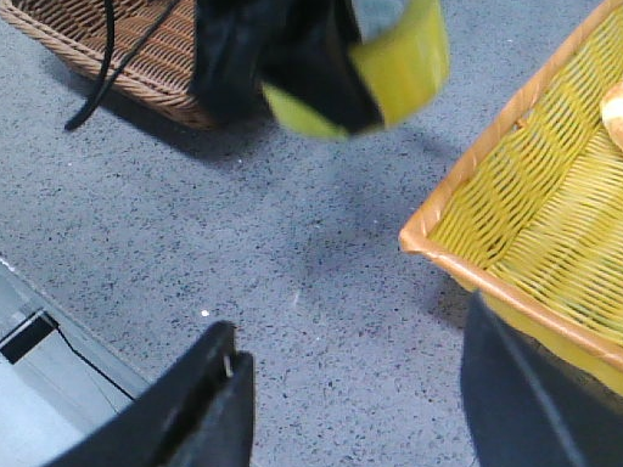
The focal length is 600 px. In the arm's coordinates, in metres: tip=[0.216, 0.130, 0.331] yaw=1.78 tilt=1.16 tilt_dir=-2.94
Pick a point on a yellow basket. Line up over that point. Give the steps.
Yellow basket: pixel (587, 246)
Spot straight below the gripper: below the image
Offset right in the image ≈ 0.152 m
Offset up in the image ≈ 0.192 m
Image right, in the arm's axes = (cos(yaw), sin(yaw)) = (cos(1.78), sin(1.78)) = (-0.208, 0.978)
Image up, in the arm's axes = (-sin(yaw), cos(yaw)) = (-0.978, -0.208)
Move = offset right * image right + offset up * image up = 0.152 * (-0.208, 0.978) + 0.192 * (-0.978, -0.208) = (-0.219, 0.109) m
Goal = tip + move = (0.216, 0.130) + (-0.219, 0.109) = (-0.003, 0.239) m
Distance to move = sqrt((-0.219)^2 + 0.109^2) = 0.245 m
Lined up before moving (within 0.02 m)? 0.245 >= 0.02, so no
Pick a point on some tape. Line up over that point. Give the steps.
Tape: pixel (400, 58)
Spot straight below the gripper: below the image
Offset right in the image ≈ 0.026 m
Offset up in the image ≈ 0.188 m
Image right, in the arm's axes = (cos(yaw), sin(yaw)) = (cos(1.78), sin(1.78)) = (-0.208, 0.978)
Image up, in the arm's axes = (-sin(yaw), cos(yaw)) = (-0.978, -0.208)
Move = offset right * image right + offset up * image up = 0.026 * (-0.208, 0.978) + 0.188 * (-0.978, -0.208) = (-0.189, -0.014) m
Goal = tip + move = (0.216, 0.130) + (-0.189, -0.014) = (0.027, 0.116) m
Distance to move = sqrt((-0.189)^2 + (-0.014)^2) = 0.190 m
Lined up before moving (within 0.02 m)? 0.190 >= 0.02, so no
